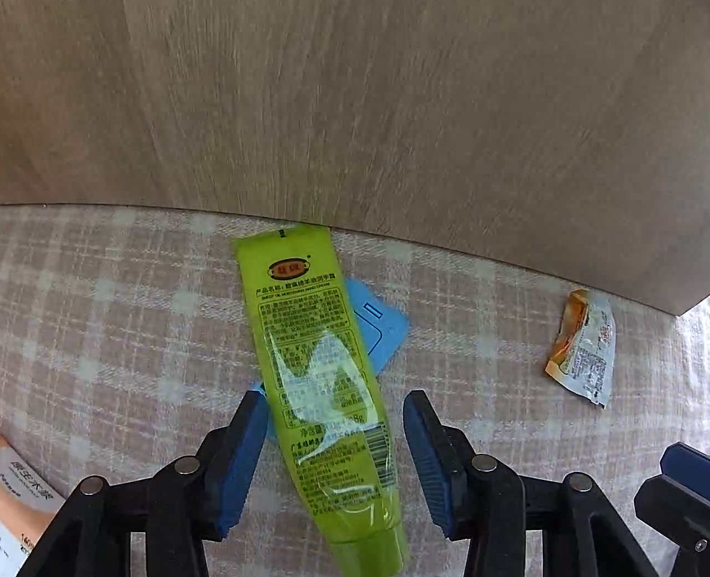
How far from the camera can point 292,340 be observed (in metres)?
0.116

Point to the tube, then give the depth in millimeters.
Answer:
(325, 392), 110 millimeters

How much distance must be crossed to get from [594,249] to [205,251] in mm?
177

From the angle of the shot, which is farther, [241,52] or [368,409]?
[368,409]

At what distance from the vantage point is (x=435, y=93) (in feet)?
0.275

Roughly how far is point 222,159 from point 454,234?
0.318 feet

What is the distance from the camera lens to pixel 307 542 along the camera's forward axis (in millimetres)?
101

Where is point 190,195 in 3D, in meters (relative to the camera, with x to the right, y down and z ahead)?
(-0.068, -0.040, 0.126)

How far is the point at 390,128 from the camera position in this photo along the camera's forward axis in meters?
0.098

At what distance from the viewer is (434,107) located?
0.089 meters

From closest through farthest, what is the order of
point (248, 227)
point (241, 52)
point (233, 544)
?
1. point (241, 52)
2. point (233, 544)
3. point (248, 227)

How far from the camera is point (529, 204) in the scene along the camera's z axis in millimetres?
118

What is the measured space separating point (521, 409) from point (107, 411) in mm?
176

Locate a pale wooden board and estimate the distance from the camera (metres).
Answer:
[342,72], 0.081 metres

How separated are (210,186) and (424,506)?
0.154m

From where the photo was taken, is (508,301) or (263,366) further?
(508,301)

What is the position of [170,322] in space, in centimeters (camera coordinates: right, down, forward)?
(-7.2, 1.3, 11.9)

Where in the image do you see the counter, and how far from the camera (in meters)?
(121,321), 0.115 meters

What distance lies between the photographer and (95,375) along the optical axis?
0.347ft

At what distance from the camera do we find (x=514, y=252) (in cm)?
14.4
